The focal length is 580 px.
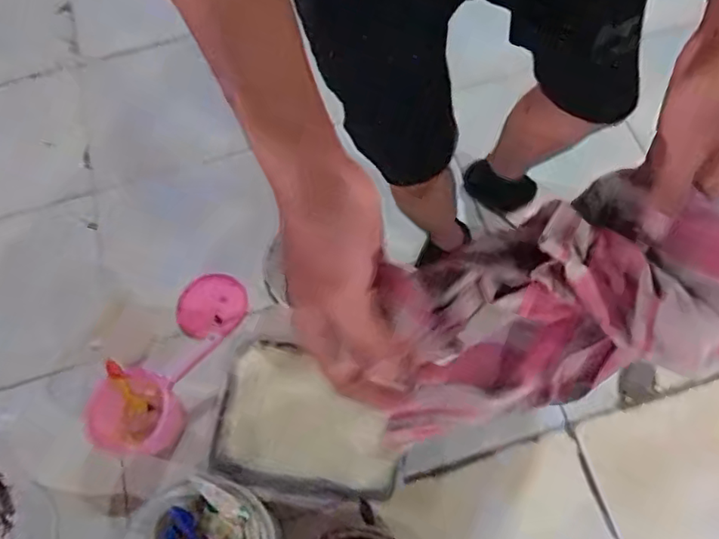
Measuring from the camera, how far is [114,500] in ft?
3.601

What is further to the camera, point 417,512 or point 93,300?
point 93,300

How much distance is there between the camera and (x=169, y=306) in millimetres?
1370

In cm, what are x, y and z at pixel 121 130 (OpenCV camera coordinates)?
(-56.7, -33.4, 147.9)

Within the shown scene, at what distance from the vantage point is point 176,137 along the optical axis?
1500 mm

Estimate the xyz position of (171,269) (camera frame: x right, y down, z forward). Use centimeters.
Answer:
(-42.7, 0.2, 139.6)

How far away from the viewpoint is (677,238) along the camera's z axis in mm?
340

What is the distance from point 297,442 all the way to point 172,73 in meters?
1.016

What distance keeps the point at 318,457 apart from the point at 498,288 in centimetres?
78.3

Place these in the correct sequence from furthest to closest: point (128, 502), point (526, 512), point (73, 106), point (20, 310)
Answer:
point (73, 106), point (20, 310), point (128, 502), point (526, 512)

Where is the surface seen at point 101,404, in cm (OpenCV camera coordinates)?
(-44.0, 23.4, 105.2)

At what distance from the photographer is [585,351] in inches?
15.75

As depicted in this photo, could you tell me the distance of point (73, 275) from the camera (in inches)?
52.53

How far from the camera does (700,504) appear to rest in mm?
962

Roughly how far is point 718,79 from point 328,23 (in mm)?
282

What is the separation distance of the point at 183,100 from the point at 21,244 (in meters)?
0.504

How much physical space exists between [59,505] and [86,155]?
773mm

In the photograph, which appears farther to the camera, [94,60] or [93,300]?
[94,60]

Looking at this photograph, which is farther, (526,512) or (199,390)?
(199,390)

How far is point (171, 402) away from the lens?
103.4 cm

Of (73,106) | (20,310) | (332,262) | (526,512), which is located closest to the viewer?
(332,262)

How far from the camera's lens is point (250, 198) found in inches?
59.20

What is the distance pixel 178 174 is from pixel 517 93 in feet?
2.902
